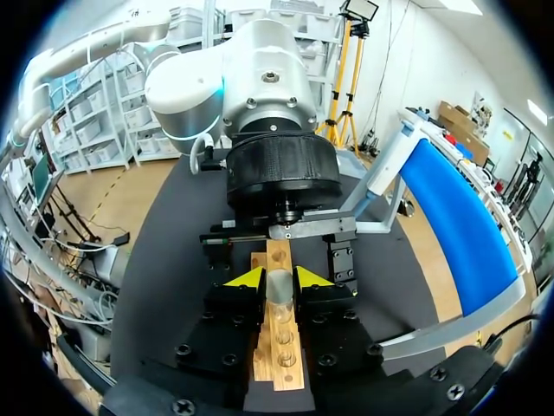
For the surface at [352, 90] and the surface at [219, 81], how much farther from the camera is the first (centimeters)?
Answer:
135.2 cm behind.
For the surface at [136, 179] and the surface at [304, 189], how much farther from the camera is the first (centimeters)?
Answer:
159.5 cm behind.
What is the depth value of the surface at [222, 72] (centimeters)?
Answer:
It's about 16.5 cm away.
